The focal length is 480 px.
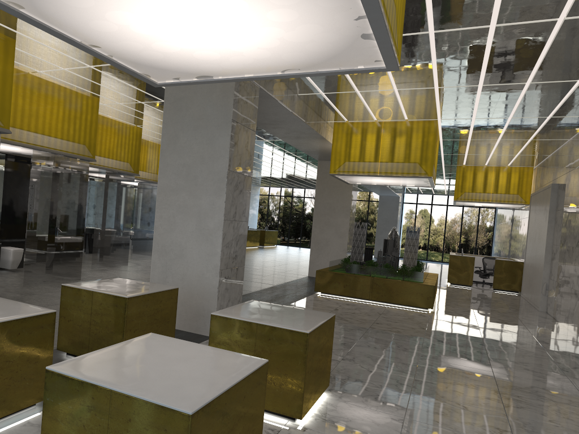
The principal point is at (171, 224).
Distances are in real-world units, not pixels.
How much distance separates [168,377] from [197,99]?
23.9 feet

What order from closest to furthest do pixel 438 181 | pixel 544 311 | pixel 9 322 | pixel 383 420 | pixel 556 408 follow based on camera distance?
pixel 9 322 < pixel 383 420 < pixel 556 408 < pixel 544 311 < pixel 438 181

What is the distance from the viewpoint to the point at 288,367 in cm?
581

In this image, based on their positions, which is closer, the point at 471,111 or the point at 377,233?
the point at 471,111

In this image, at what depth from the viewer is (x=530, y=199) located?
73.2 feet

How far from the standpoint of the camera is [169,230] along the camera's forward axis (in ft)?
33.5

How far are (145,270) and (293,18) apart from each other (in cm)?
1598

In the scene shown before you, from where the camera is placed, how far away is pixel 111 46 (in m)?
5.16

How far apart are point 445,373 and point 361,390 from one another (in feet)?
7.73

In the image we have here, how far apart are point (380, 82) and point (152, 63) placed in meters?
7.89

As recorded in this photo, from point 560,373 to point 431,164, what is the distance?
24.1 ft

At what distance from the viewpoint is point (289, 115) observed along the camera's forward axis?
1332 centimetres

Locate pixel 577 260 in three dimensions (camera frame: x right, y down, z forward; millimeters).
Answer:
(11426, 1012, 13607)

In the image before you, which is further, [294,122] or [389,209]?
[389,209]

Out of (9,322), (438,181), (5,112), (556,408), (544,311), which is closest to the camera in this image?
(9,322)

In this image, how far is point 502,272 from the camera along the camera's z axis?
2261 cm

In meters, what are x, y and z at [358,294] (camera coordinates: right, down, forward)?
(6.18, 2.33, 16.07)

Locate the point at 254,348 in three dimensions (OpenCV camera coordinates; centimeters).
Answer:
(102, 155, 603)

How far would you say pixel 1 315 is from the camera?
5.25 m

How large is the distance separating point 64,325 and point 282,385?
3527mm

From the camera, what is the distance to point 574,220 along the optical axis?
1439cm

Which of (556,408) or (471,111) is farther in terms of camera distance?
(471,111)

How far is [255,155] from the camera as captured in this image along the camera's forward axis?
26343 millimetres
